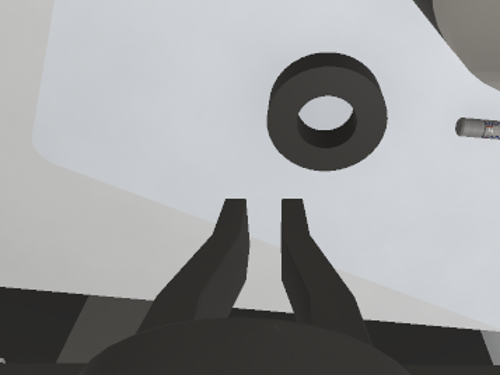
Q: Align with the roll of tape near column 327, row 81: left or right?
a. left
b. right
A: b. right
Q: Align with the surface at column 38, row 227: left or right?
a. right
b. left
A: b. left
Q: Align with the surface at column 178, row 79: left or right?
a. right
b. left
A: b. left
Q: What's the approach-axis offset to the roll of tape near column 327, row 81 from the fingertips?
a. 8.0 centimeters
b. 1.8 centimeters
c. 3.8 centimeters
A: a. 8.0 centimeters
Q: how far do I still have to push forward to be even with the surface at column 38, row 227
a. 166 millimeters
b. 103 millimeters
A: b. 103 millimeters
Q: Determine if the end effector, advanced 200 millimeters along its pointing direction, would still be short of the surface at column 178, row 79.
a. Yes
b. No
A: b. No
